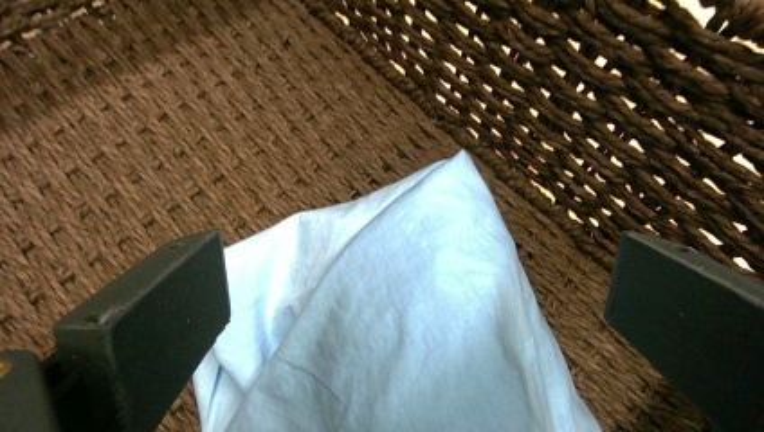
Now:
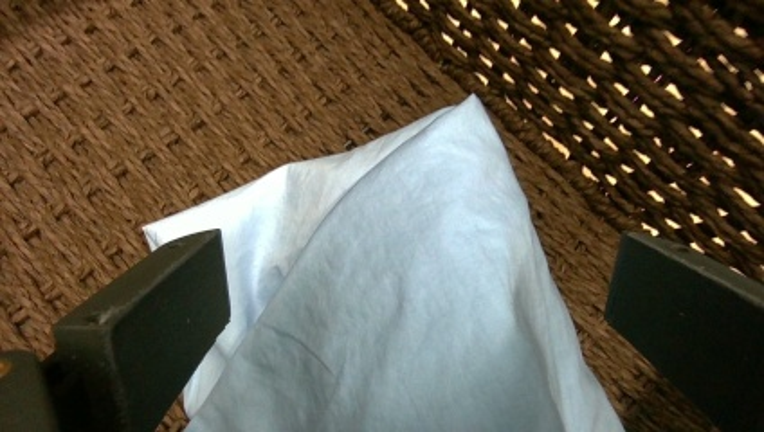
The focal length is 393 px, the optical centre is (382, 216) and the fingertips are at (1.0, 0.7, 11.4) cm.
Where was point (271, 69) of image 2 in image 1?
[283, 128]
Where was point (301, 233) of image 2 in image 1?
[312, 275]
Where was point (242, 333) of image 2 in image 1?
[258, 368]
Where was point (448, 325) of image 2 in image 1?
[443, 354]
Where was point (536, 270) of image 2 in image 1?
[523, 306]
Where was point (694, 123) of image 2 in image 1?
[657, 172]
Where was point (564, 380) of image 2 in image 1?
[556, 410]
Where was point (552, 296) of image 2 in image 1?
[541, 330]
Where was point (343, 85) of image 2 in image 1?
[348, 141]
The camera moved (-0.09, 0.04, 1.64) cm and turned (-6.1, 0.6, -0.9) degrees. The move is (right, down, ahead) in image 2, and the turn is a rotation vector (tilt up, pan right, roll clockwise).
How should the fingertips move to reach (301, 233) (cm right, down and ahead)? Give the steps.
In image 1: (312, 275)
Lens distortion: small
Corrected for the turn = (312, 275) rotated by (6.1, -0.6, 0.9) degrees = (308, 232)
Shift in x = 308 − 301 = 7 px, too small to triangulate
Estimated depth ≈ 14.2 cm
Right of the camera = (x − centre x) × depth / focal length = (301 − 382) × 14.2 / 393 = -2.9 cm
Down from the camera = (y − centre y) × depth / focal length = (233 − 216) × 14.2 / 393 = 0.6 cm
Offset = (right, down, depth) − fingertips = (-2.9, 0.6, 14.2) − (1.0, 0.7, 11.4) = (-3.9, -0.1, 2.8) cm
Is that point where the fingertips would close? no
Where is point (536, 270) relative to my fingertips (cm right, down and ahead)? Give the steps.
In image 1: (523, 306)
Lens distortion: small
Corrected for the turn = (523, 306) rotated by (6.1, -0.6, 0.9) degrees = (515, 265)
Shift in x = 515 − 536 = -21 px
Pixels from centre = 515 − 382 = 133 px
Depth = (focal length × move right − pixels from centre × move ahead) / shift = (393 × (-0.09) − 133 × 1.64) / (-21) = (-35.37 − 218.12) / (-21) = -253.49 / (-21) = 12.1 cm
Right of the camera = (x − centre x) × depth / focal length = (536 − 382) × 12.1 / 393 = 4.7 cm
Down from the camera = (y − centre y) × depth / focal length = (270 − 216) × 12.1 / 393 = 1.7 cm
Offset = (right, down, depth) − fingertips = (4.7, 1.7, 12.1) − (1.0, 0.7, 11.4) = (3.7, 1.0, 0.7) cm
Is that point where the fingertips would close? maybe
